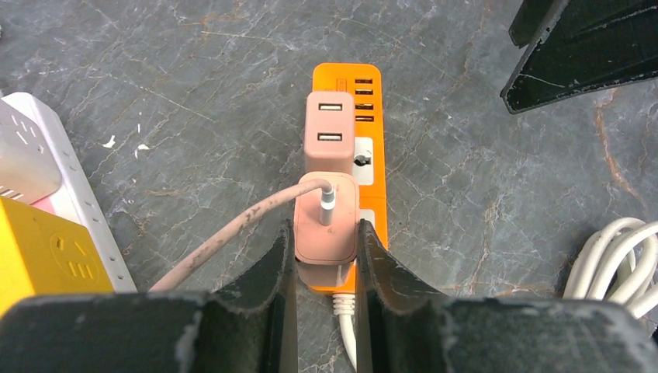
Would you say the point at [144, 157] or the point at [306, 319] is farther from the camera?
The point at [144, 157].

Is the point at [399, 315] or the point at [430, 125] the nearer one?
The point at [399, 315].

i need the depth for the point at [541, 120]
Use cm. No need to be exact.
27 cm.

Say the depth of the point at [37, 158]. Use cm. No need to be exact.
18 cm.

